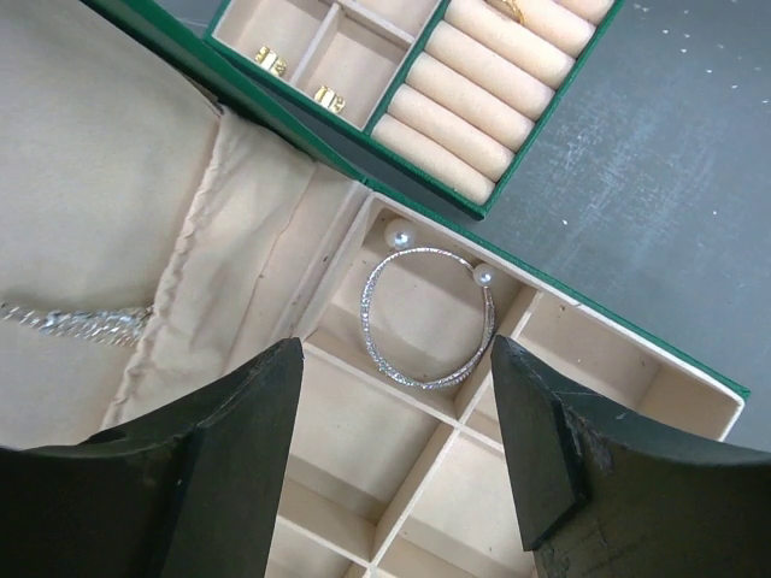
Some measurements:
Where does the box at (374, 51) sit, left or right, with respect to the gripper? Left.
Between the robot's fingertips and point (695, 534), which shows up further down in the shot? Point (695, 534).
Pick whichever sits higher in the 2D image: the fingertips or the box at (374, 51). The box at (374, 51).
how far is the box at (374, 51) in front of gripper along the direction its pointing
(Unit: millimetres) 156 mm.
